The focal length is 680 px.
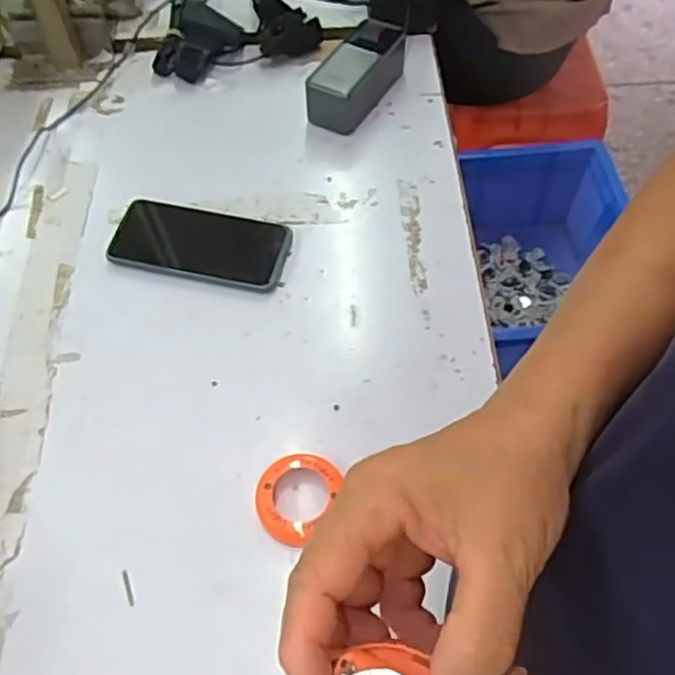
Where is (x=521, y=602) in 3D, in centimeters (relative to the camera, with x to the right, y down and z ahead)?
(5.9, 8.5, 21.5)

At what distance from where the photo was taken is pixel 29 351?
1.877 feet

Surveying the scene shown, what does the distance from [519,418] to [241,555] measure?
11.57 inches

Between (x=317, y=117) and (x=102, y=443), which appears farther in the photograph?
(x=317, y=117)

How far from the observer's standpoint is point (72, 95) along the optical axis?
75.2 cm

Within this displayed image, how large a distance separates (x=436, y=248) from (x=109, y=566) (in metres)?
0.386

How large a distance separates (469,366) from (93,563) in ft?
1.079

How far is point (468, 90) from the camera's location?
1179 millimetres

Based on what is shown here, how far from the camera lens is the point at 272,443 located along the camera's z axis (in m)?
0.527

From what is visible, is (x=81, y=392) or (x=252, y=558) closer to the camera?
(x=252, y=558)

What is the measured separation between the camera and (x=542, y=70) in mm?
1168

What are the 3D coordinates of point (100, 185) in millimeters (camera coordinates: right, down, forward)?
(-236, -150, 671)

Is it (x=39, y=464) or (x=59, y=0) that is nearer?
(x=39, y=464)

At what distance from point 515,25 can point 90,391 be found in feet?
2.871

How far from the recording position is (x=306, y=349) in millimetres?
567

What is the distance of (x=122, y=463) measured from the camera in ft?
1.708

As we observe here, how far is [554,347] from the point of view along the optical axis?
29.0cm

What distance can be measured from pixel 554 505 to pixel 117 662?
345mm

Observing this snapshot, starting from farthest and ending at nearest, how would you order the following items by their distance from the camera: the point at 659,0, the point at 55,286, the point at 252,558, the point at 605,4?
the point at 659,0
the point at 605,4
the point at 55,286
the point at 252,558

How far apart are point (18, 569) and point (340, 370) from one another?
284mm

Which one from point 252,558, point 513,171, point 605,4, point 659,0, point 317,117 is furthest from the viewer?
point 659,0

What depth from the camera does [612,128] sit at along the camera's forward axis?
75.40 inches

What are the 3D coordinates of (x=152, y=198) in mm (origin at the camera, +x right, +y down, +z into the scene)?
(-178, -132, 647)
